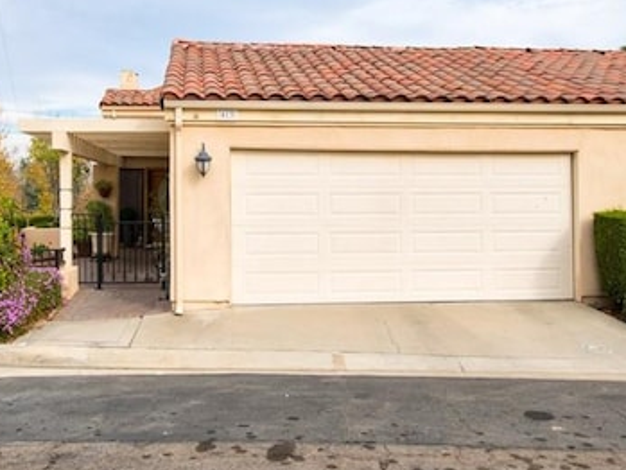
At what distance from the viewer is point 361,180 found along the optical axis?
887 centimetres

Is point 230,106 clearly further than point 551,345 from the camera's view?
Yes

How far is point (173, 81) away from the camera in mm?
9264

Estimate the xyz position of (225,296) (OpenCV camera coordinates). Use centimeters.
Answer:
(-119, 84, 869)

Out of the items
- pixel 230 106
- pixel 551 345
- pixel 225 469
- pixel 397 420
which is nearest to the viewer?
pixel 225 469

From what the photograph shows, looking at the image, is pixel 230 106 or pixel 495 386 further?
pixel 230 106

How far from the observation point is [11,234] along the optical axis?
835cm

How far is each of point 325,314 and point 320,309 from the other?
1.08ft

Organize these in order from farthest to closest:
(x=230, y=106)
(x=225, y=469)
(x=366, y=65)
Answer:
(x=366, y=65)
(x=230, y=106)
(x=225, y=469)

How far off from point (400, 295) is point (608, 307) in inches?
121

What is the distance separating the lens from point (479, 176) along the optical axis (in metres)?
8.89

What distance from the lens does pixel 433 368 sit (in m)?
6.18

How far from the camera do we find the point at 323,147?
8712mm

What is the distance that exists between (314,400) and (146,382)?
1673 millimetres

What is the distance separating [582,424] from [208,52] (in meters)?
9.61

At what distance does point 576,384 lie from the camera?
5.59 meters

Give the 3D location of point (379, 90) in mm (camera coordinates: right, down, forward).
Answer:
(1018, -2206, 8958)

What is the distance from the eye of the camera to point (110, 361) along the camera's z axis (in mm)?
6622

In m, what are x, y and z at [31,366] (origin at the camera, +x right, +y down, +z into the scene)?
(-2.82, 1.30, 6.59)

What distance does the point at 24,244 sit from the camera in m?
9.27

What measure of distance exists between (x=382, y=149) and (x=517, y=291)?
9.70ft

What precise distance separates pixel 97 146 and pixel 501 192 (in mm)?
7843

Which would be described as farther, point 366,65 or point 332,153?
point 366,65
